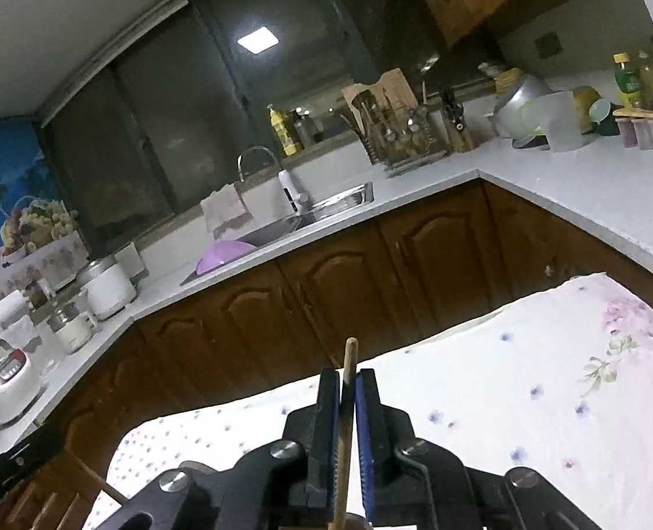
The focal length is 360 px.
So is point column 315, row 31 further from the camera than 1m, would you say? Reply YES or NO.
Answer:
YES
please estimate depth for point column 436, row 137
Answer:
Approximately 1.37m
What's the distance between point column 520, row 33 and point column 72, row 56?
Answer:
Approximately 2.35m
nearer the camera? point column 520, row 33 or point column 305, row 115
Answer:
Point column 520, row 33
